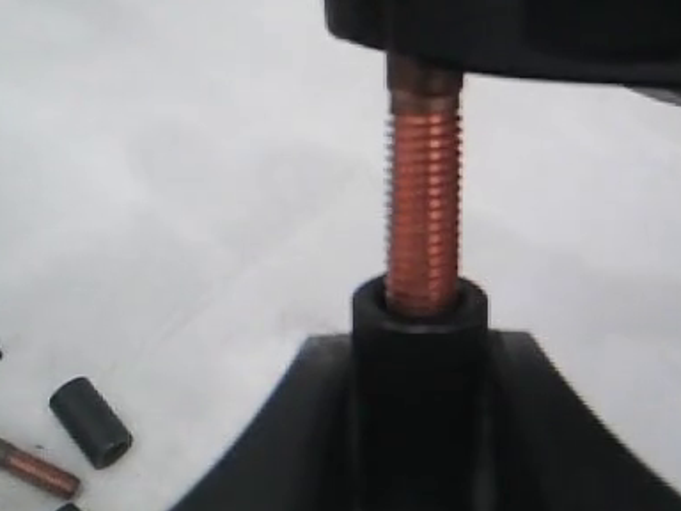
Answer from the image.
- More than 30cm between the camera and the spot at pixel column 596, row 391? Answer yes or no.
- yes
